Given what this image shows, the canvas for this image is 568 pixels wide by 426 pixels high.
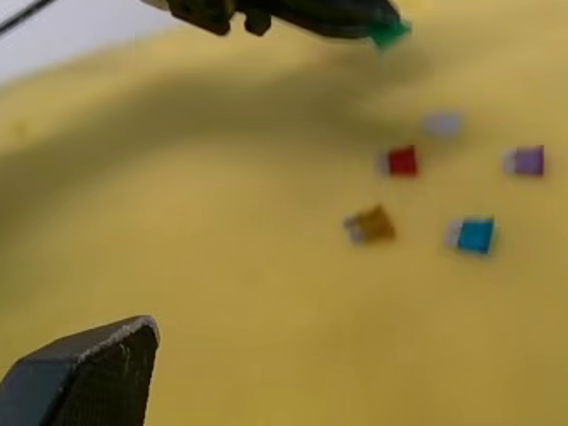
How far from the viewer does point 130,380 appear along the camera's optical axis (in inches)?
3.53

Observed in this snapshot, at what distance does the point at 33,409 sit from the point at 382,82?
32.6 cm

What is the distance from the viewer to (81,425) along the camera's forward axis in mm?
72

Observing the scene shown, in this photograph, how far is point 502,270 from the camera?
0.248 m

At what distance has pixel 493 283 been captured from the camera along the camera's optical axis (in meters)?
0.242

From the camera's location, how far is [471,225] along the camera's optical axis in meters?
0.266

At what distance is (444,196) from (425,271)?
0.048m

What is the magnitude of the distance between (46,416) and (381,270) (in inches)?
7.81

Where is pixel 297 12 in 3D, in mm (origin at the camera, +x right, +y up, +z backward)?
(7, 88, -309)

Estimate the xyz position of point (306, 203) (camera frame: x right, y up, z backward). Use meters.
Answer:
(0.010, 0.003, -0.293)

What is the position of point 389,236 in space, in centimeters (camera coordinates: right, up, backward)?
(4.3, -1.0, -27.0)

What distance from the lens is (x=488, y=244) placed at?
257 millimetres

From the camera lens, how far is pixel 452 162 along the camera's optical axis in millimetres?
307

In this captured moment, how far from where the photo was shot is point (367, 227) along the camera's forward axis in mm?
275

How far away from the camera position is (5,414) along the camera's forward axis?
6.7 cm
